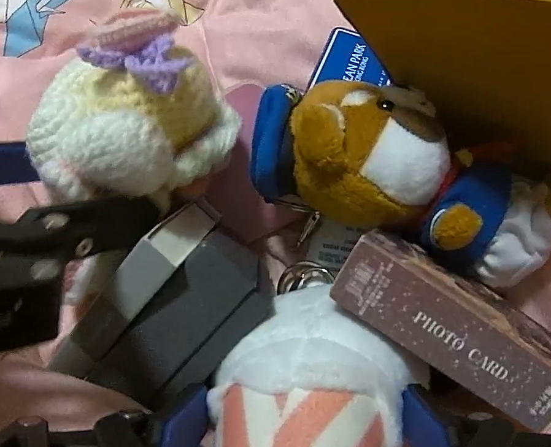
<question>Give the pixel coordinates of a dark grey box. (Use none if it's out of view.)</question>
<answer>192,313</answer>
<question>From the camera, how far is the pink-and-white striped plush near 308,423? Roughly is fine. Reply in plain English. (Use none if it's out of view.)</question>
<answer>I'd estimate 111 mm.</answer>
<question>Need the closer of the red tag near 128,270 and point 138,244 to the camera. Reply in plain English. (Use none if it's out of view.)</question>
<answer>none</answer>
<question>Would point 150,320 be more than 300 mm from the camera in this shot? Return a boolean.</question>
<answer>False</answer>
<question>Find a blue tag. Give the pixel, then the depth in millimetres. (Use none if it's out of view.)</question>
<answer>351,55, 228 mm</answer>
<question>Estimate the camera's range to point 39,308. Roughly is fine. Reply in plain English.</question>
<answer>That's 97 mm.</answer>
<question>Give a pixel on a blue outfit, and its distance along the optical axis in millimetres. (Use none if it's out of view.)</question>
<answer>484,206, 152 mm</answer>
